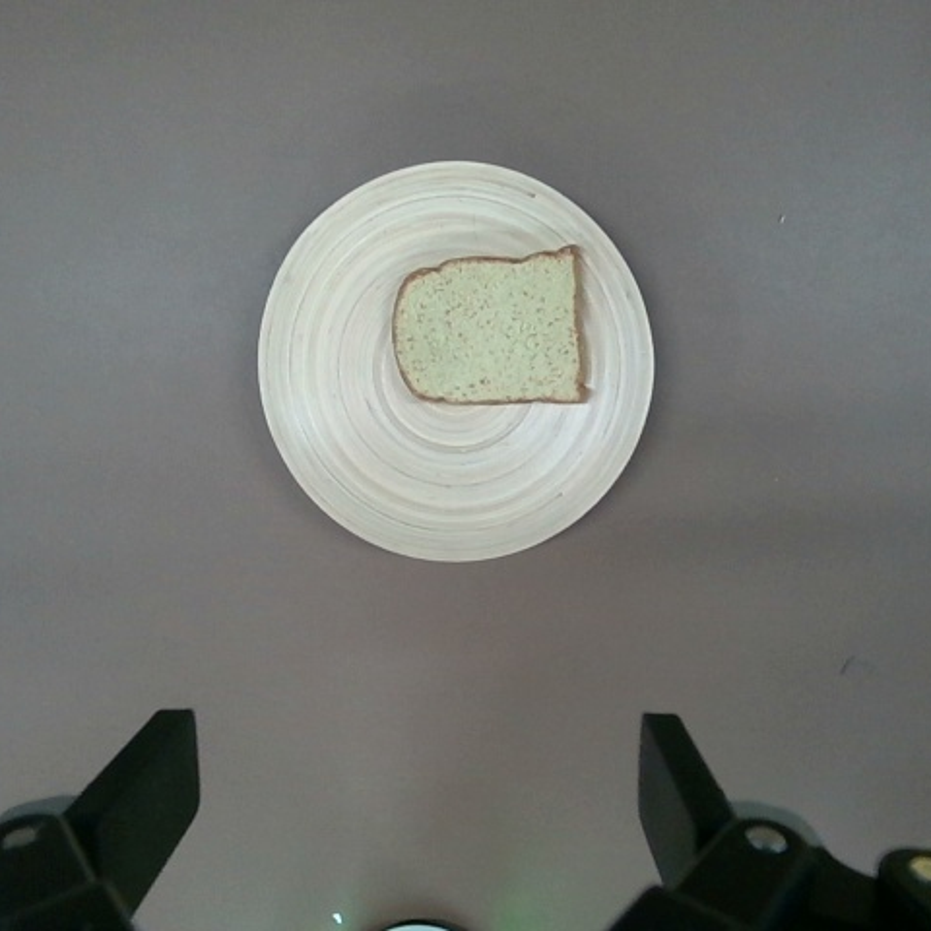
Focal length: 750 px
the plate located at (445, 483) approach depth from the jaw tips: 0.45 meters
